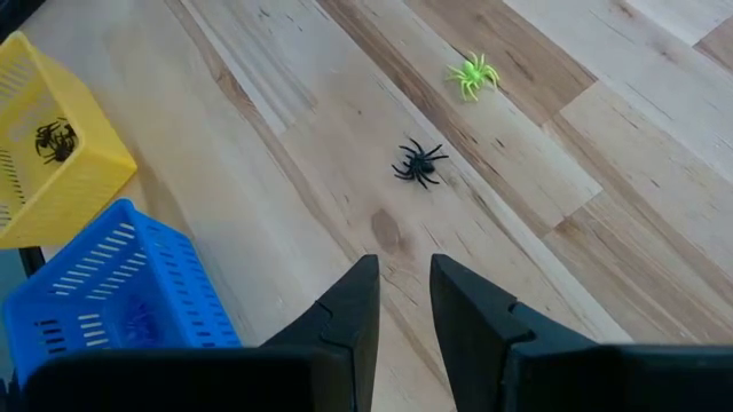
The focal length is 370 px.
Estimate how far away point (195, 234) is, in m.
0.28
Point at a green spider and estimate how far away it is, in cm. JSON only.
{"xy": [477, 72], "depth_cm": 23.6}
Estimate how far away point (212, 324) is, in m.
0.23
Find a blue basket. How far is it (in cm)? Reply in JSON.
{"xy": [120, 293], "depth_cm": 27.7}
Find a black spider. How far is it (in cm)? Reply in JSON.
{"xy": [420, 167], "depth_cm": 23.4}
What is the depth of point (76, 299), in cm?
26.1
